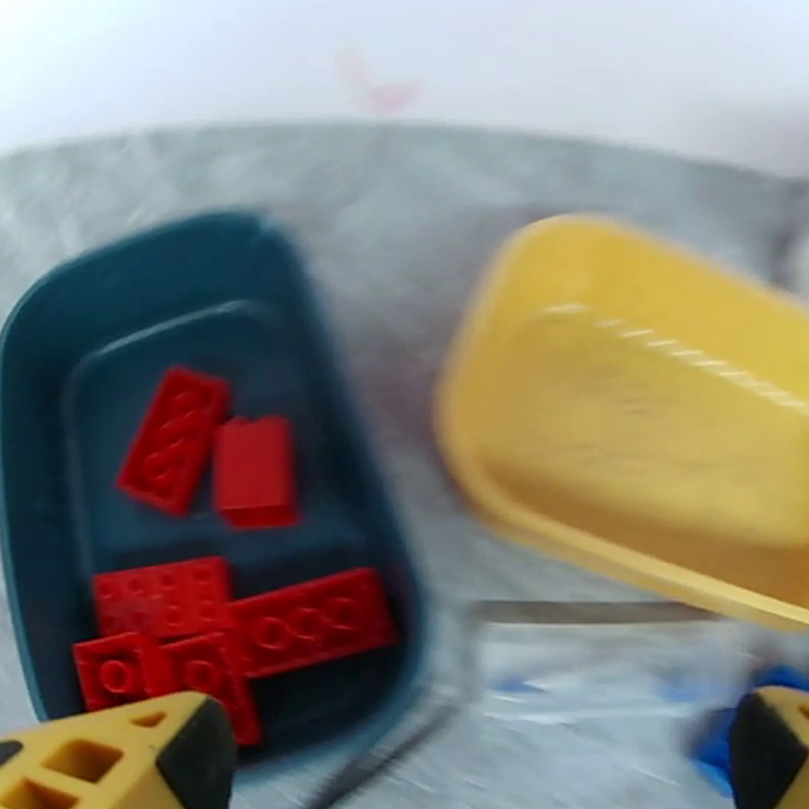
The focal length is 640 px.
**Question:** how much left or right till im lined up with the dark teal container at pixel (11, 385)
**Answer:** 0.221 m to the left

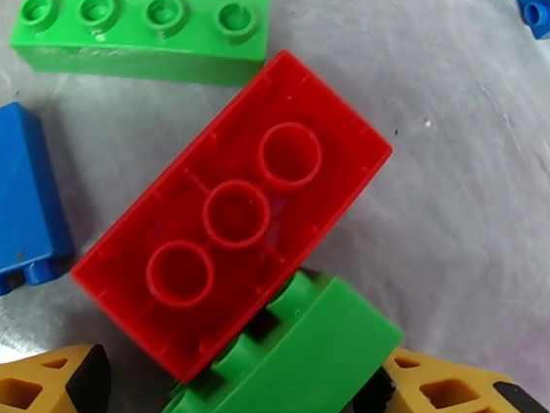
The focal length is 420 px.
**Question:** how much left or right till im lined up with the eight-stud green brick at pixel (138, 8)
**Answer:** 0.022 m to the left

